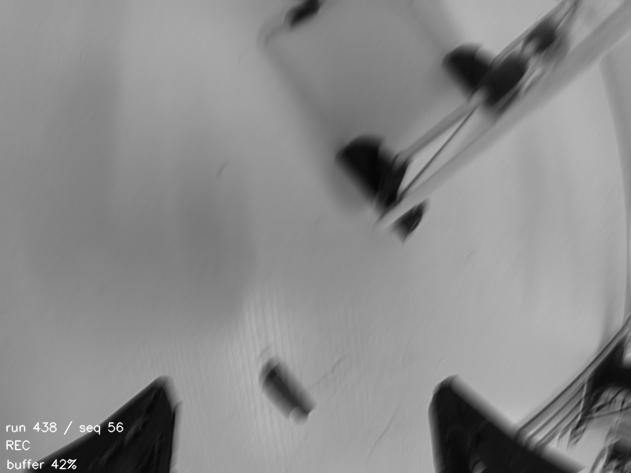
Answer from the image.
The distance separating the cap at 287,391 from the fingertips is 12.3 centimeters.
